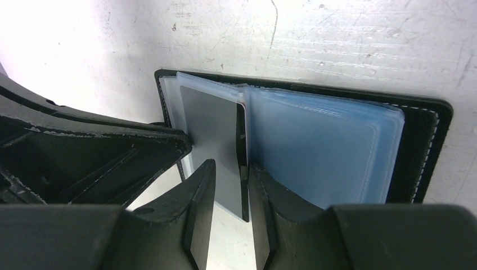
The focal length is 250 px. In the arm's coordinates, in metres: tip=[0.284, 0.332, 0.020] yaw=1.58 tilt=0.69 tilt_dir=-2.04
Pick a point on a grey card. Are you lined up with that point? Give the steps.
Grey card: pixel (214, 130)
Where the gripper would land if lowered vertically: (235, 161)
Gap right in the picture ≈ -0.018 m
Gap up in the picture ≈ 0.015 m
Picture right, in the arm's axes = (cos(yaw), sin(yaw)) = (cos(1.58), sin(1.58)) = (-0.009, 1.000)
Picture up, in the arm's axes = (-sin(yaw), cos(yaw)) = (-1.000, -0.009)
Move = gap right × picture right + gap up × picture up = -0.018 × (-0.009, 1.000) + 0.015 × (-1.000, -0.009) = (-0.015, -0.018) m
New position = tip + move = (0.284, 0.332) + (-0.015, -0.018) = (0.269, 0.314) m
Distance to move = √((-0.015)² + (-0.018)²) = 0.023 m
Lined up (within 0.02 m)? 0.023 ≥ 0.02, so no
